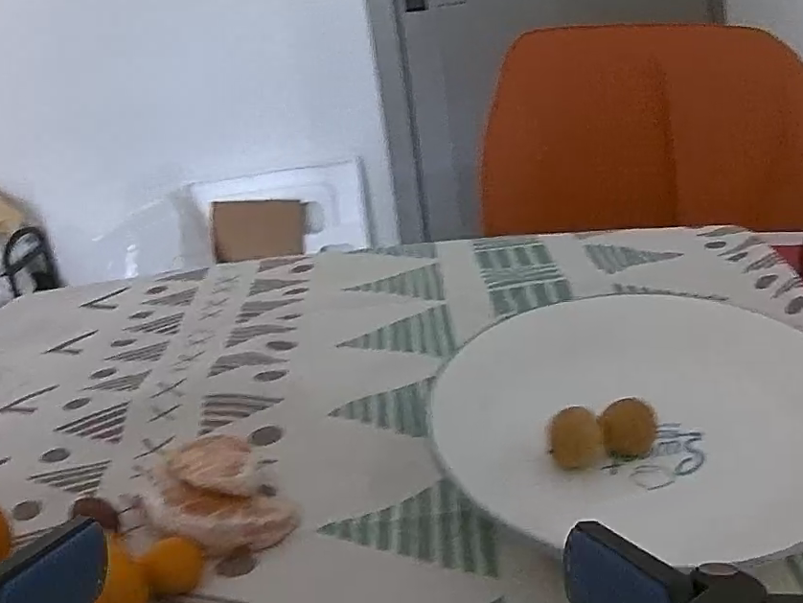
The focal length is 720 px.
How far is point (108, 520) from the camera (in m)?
0.31
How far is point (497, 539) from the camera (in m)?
0.28
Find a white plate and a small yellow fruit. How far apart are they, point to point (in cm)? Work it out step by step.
White plate: at (766, 453), depth ≈ 27.6 cm
Small yellow fruit: at (174, 561), depth ≈ 27.6 cm
Difference across the image ≈ 26.0 cm
Depth difference = 27.6 - 27.6 = 0.0 cm
Distance = √(difference across the image² + depth difference²) = √(26.0² + 0.0²) = 26.0 cm
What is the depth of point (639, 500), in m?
0.28
